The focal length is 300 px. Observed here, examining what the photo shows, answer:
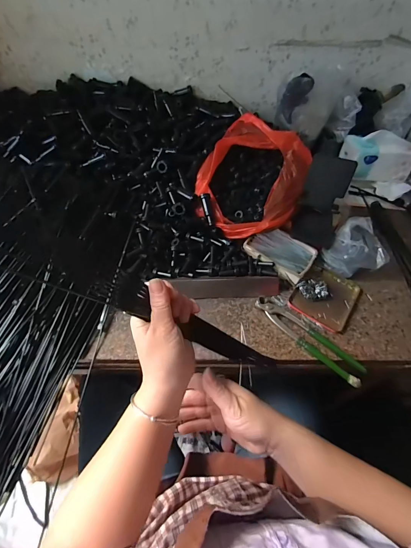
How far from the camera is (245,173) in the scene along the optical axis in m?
0.645

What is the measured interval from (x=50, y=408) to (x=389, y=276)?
659 mm

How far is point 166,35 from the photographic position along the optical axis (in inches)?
25.53

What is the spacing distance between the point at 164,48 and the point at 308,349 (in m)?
0.736

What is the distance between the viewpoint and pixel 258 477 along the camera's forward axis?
0.529 meters

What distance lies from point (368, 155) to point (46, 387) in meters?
0.786

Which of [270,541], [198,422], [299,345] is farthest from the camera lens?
[299,345]

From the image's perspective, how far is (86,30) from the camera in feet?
2.077

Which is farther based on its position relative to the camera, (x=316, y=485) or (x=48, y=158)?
(x=48, y=158)

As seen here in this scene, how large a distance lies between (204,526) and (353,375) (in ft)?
1.159

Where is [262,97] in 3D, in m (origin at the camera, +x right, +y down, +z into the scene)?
(0.155, -0.482, 0.781)

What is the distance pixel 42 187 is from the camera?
1.678 ft

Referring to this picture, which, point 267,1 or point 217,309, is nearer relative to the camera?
point 217,309

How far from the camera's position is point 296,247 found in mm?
603

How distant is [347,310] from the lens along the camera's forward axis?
0.562m

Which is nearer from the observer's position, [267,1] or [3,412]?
[3,412]

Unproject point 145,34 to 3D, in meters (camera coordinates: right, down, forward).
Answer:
(-0.141, -0.559, 0.648)

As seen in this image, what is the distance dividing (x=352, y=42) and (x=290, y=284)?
0.605 m

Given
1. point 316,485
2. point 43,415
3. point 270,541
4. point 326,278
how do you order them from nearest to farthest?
point 270,541
point 316,485
point 43,415
point 326,278

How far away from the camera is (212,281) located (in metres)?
0.565

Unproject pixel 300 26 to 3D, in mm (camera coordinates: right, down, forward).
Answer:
(215, -566, 650)

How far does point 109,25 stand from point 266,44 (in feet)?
1.205

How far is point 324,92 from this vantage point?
678 millimetres
